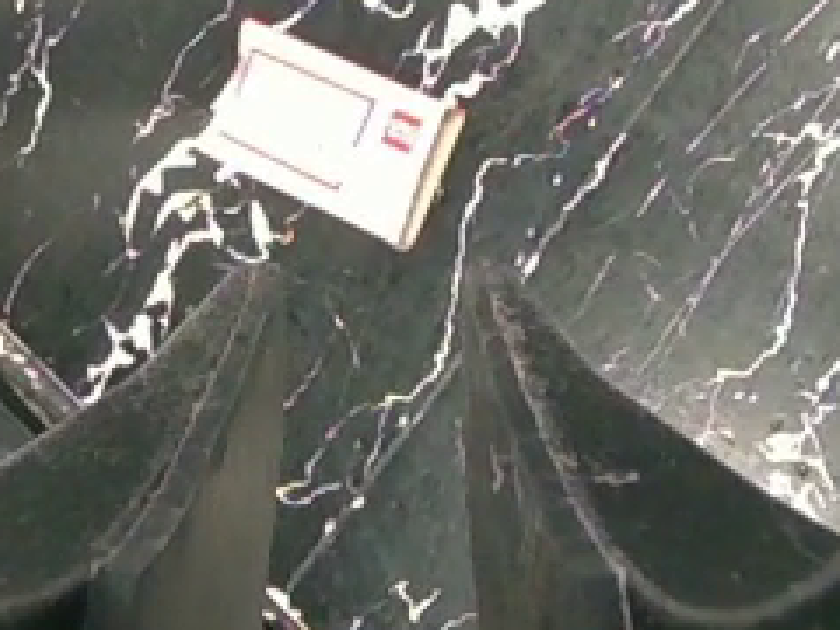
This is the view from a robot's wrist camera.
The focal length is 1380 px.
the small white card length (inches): 2.6
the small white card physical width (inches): 1.6
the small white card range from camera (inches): 14.4
